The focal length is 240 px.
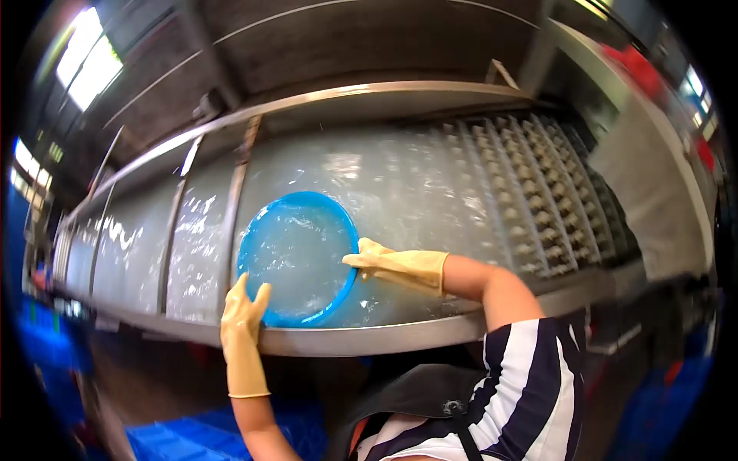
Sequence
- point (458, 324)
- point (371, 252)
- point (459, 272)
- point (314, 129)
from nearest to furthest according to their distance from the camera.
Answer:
point (459, 272)
point (458, 324)
point (371, 252)
point (314, 129)

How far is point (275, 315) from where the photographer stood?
565 millimetres

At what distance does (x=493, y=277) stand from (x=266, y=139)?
88.1cm

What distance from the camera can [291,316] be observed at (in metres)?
0.556

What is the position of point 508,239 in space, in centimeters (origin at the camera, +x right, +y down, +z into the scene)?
(37.3, 1.7, 57.9)

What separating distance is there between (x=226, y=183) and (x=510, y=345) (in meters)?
0.942

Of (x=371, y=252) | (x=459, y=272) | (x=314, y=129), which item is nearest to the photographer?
(x=459, y=272)

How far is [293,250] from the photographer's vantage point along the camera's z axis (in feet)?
2.021

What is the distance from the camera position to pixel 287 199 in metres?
0.661

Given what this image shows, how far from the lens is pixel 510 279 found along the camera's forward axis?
319mm

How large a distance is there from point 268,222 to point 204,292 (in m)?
0.334

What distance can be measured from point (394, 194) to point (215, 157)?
68.8 cm

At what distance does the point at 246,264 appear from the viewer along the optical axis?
62.2 centimetres

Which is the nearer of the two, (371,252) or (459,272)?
(459,272)

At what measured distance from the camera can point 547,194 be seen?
1.929 ft

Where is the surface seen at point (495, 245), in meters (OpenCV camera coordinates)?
(0.332, 0.032, 0.580)

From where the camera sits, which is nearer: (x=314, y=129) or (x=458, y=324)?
(x=458, y=324)

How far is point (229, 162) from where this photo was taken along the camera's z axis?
741 millimetres

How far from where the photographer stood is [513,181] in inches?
24.84

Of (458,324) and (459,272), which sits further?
(458,324)

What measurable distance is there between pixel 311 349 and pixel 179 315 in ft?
1.839

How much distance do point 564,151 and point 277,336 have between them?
1041 mm

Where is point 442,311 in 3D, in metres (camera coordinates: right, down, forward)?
(0.166, 0.185, 0.526)
